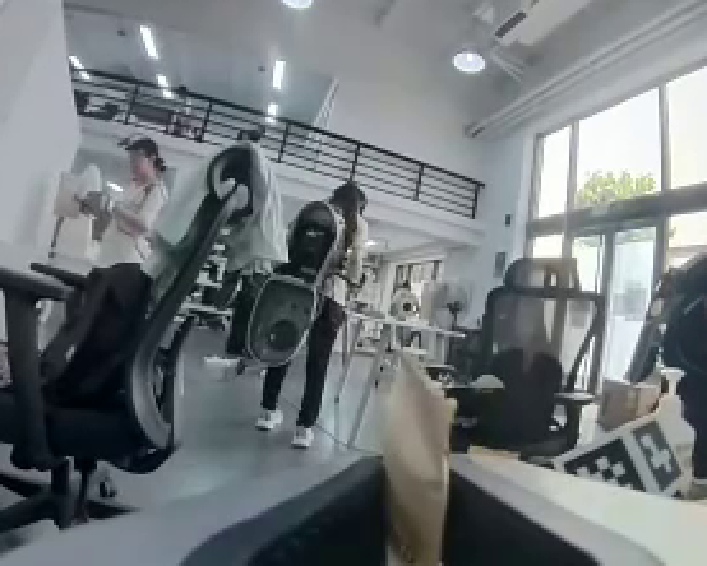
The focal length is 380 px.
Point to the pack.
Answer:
[414, 549]

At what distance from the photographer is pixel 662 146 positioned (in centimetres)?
356.0

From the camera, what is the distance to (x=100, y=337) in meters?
0.83

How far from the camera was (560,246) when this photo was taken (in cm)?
497.8

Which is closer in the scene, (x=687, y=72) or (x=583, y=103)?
(x=687, y=72)

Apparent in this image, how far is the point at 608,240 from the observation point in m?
4.29

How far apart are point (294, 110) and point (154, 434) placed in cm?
700.5

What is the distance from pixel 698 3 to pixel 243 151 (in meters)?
5.07

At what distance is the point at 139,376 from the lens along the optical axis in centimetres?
77.8

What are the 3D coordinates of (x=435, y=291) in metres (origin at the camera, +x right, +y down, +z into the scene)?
(1.276, 0.148, 5.916)

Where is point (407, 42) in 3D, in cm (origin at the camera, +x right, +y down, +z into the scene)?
(85.3, -423.0, 594.5)

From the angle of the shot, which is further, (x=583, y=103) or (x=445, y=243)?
(x=445, y=243)

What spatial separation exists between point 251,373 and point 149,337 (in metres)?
2.94

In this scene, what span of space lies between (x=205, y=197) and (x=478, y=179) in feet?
20.52

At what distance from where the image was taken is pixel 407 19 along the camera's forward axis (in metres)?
5.51

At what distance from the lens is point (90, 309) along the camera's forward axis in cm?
84.6

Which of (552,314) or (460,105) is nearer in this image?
(552,314)

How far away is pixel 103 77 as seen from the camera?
218.93 inches
